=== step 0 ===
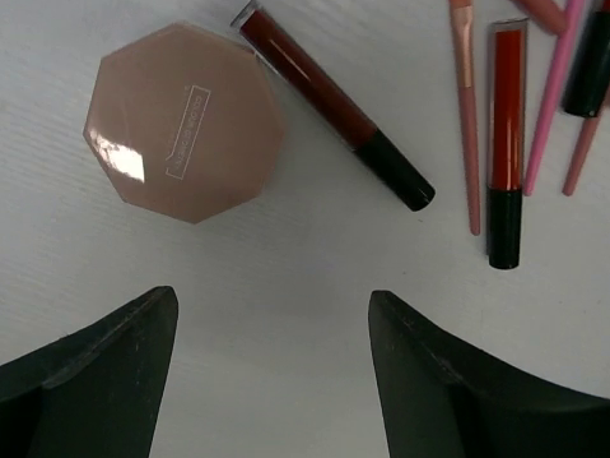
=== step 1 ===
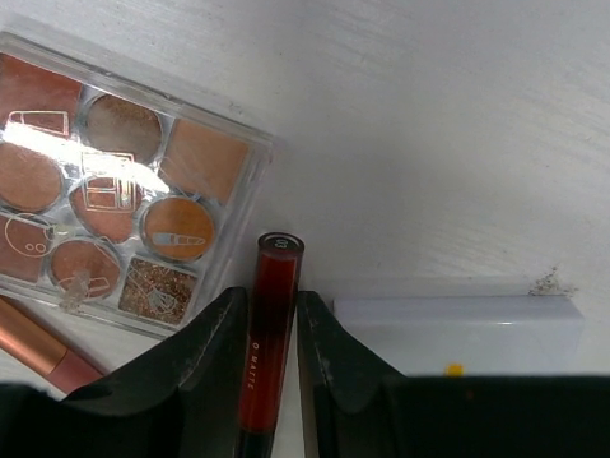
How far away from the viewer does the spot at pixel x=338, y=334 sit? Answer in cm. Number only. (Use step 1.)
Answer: 10.3
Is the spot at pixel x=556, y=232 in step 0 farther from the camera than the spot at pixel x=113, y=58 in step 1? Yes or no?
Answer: yes
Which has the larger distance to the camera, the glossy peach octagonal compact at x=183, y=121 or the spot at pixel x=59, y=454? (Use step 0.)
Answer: glossy peach octagonal compact at x=183, y=121
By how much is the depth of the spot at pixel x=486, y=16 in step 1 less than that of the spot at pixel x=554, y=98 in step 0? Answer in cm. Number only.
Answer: 8.4
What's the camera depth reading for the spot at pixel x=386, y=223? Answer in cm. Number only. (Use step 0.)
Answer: 21.9
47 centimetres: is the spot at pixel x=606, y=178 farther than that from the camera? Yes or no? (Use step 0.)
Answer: no
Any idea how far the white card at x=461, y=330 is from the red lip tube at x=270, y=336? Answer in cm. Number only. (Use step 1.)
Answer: 5.6
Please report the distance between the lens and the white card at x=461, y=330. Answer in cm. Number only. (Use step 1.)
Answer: 14.8
